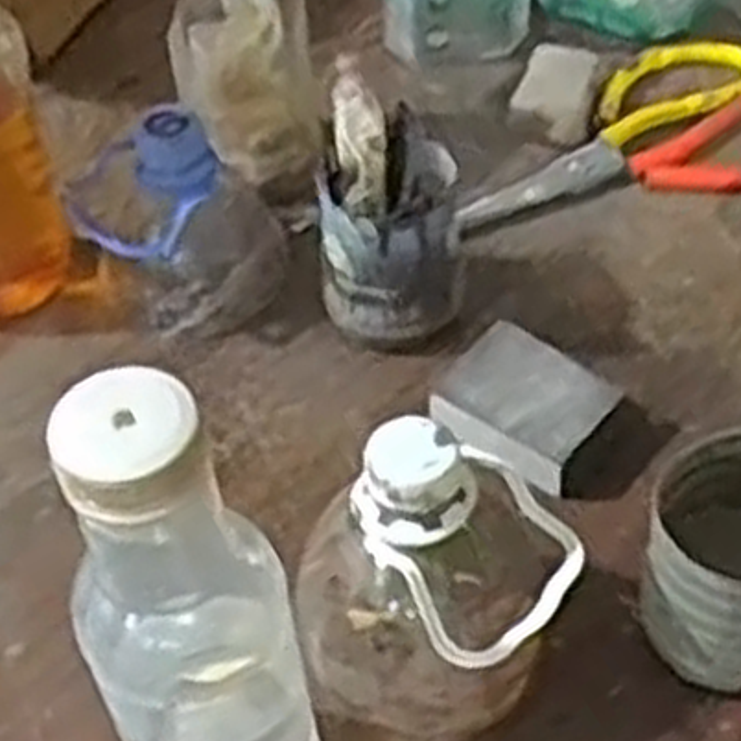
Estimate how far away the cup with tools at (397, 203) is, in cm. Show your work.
Edge pixels: (353, 58), (369, 345)
Actual size ≈ 12.8 cm
Size in the image = √((369 − 353)² + (345 − 58)²) = 287 px
Focal length ≈ 1450 px
Depth = focal length × actual size ÷ size in the image = 1450 × 12.8 ÷ 287 = 64.7 cm
